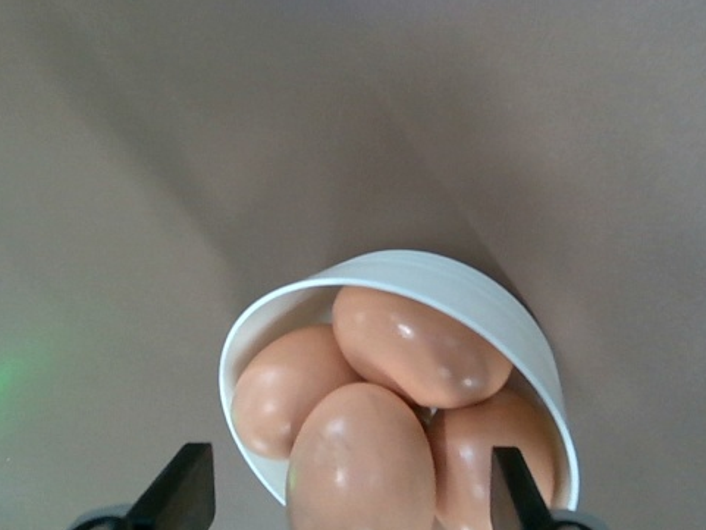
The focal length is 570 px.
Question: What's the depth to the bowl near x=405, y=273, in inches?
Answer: It's about 6.6in away.

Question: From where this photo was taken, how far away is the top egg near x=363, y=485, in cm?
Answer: Around 15.3cm.

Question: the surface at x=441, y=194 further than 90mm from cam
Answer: yes

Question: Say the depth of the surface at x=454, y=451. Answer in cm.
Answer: Roughly 17.0cm from the viewpoint.

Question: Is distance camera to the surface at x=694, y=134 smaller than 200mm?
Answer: yes

